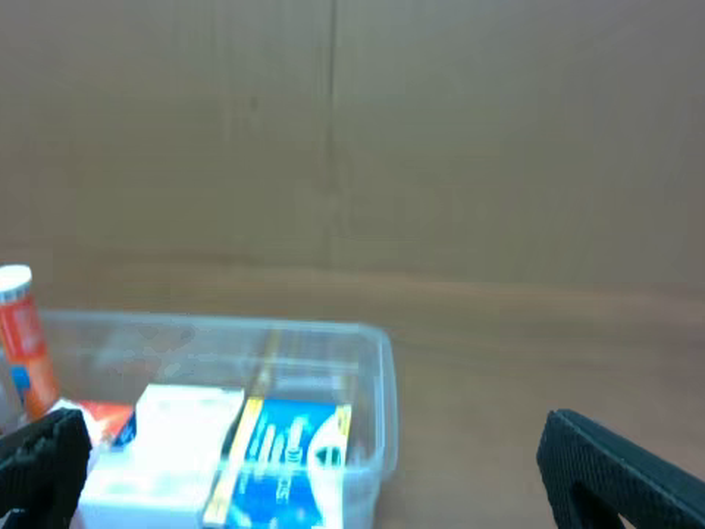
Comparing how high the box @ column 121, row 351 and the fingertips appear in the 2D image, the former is higher.
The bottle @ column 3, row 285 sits 12.3 in from the gripper's fingertips.
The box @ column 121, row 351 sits 12.4 in from the gripper's fingertips.
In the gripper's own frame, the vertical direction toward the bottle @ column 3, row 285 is down.
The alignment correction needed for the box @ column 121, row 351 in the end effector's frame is 5.8 in left and 5.8 in down.
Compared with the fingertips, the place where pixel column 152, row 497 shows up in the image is lower.
